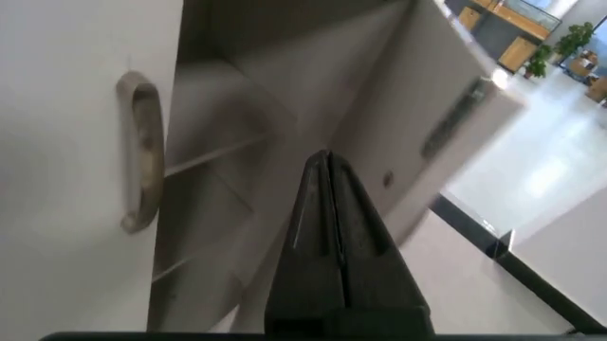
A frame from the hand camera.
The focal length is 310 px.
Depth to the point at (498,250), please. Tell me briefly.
The depth of the point at (498,250) is 1.347 meters.
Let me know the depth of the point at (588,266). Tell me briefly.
Seen from the camera, the point at (588,266) lies at a depth of 1.124 meters.
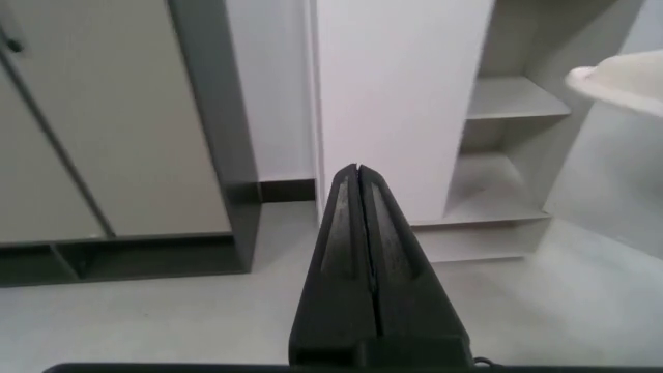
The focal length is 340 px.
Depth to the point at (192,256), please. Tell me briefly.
The depth of the point at (192,256) is 0.859 meters.
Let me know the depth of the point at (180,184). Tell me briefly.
Seen from the camera, the point at (180,184) lies at a depth of 0.668 meters.
